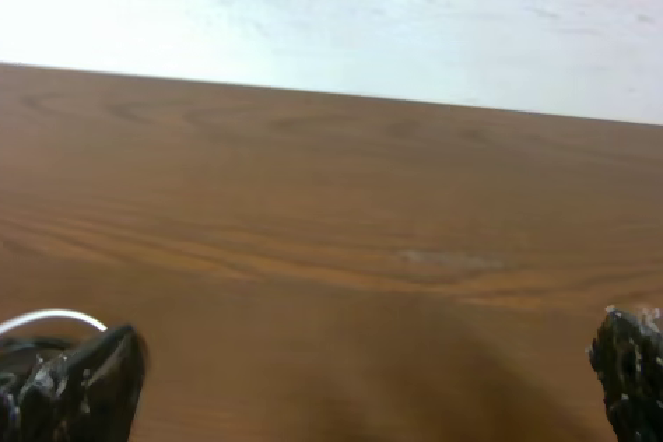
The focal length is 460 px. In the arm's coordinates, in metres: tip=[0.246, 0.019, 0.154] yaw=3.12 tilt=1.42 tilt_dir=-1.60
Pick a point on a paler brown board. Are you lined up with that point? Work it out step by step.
Paler brown board: pixel (362, 255)
Going straight down, the gripper lands: below the image
Gap right in the image ≈ 0.010 m
Gap up in the image ≈ 0.217 m
Image right, in the arm's axes = (cos(yaw), sin(yaw)) = (cos(3.12), sin(3.12)) = (-1.000, 0.022)
Image up, in the arm's axes = (-sin(yaw), cos(yaw)) = (-0.022, -1.000)
Move = gap right × image right + gap up × image up = 0.010 × (-1.000, 0.022) + 0.217 × (-0.022, -1.000) = (-0.015, -0.217) m
Target = tip + move = (0.246, 0.019) + (-0.015, -0.217) = (0.231, -0.198) m
Length of the move = √((-0.015)² + (-0.217)²) = 0.218 m
Lined up (within 0.02 m)? 0.218 ≥ 0.02, so no
